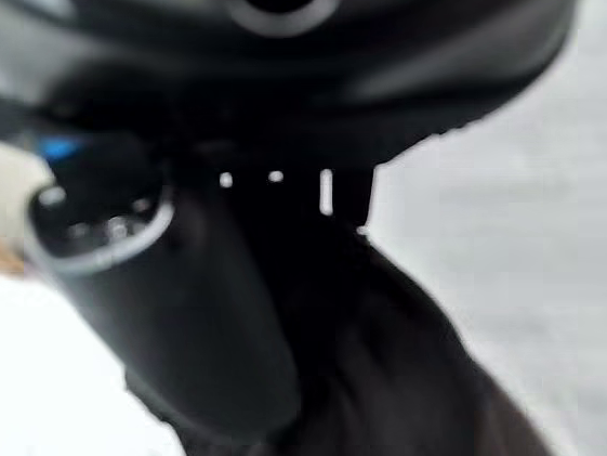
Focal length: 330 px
The point at (201, 378) lies at roughly 6.4 centimeters from the camera.
The camera is separated from the point at (263, 305) by 6.7 centimeters.
Comparing the point at (96, 225) with the point at (341, 431), the object at greater depth is the point at (341, 431).
